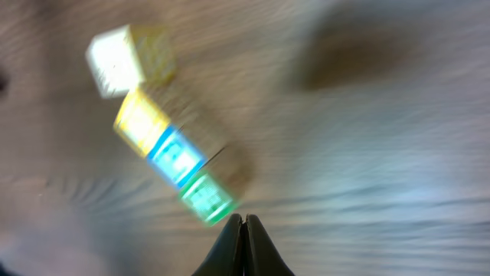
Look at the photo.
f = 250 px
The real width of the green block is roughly 3 cm.
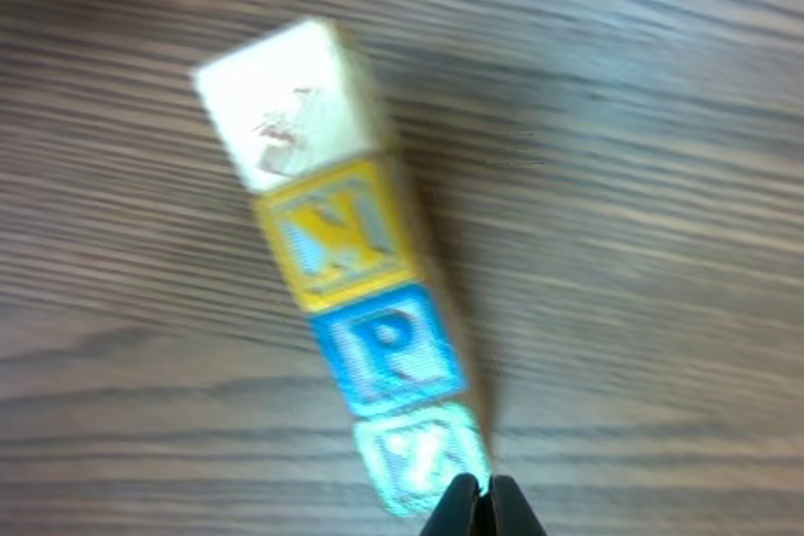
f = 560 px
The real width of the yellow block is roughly 3 cm.
